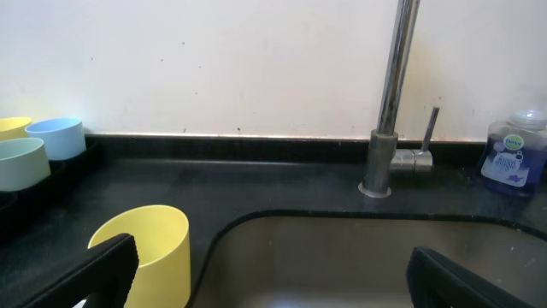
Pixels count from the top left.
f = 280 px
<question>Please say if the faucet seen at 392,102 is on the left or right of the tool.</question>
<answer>Right.</answer>
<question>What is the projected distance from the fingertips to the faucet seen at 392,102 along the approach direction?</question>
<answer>29.5 cm.</answer>
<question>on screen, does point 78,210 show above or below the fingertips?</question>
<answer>Above.</answer>
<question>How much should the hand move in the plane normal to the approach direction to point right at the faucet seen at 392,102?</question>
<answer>Right: 15.4 cm / down: 3.6 cm.</answer>
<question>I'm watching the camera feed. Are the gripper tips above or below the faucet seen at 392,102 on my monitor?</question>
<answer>Below.</answer>
